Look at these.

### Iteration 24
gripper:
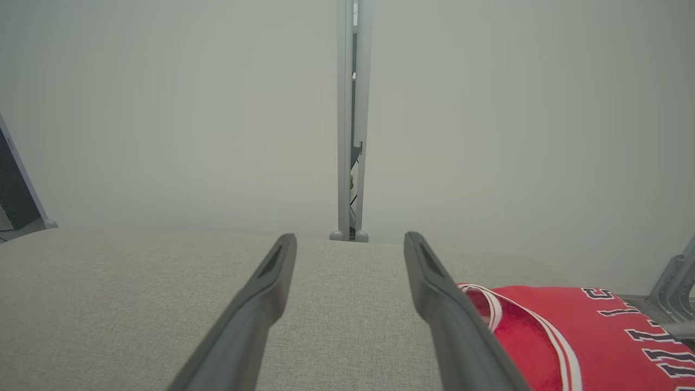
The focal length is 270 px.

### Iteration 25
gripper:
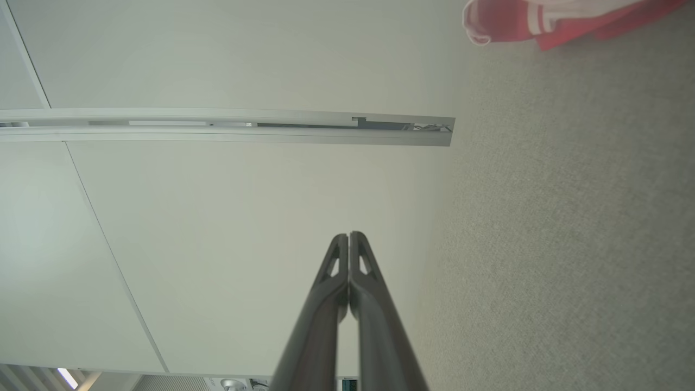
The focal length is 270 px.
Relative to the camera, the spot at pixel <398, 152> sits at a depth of 26.6 in.
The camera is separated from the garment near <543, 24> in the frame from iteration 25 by 5.7 in.
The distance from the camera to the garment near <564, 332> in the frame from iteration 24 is 9.2 in.
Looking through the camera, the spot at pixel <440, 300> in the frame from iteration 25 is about 15.8 in away.
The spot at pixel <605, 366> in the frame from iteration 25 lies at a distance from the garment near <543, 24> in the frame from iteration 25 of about 7.6 in.
